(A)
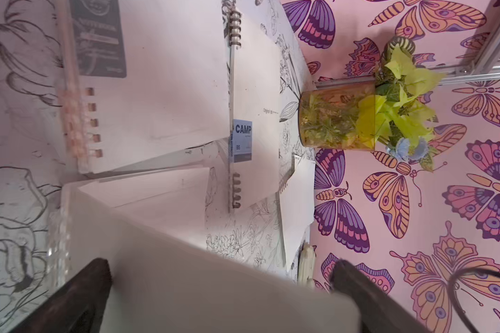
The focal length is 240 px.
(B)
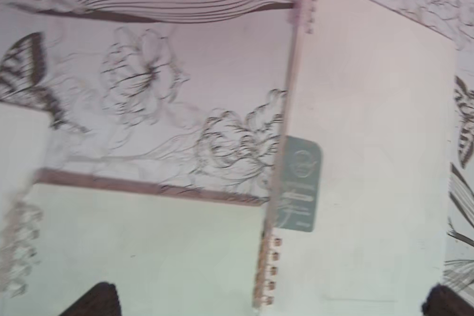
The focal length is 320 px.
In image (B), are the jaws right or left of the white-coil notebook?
Left.
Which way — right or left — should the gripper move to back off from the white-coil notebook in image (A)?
Right.
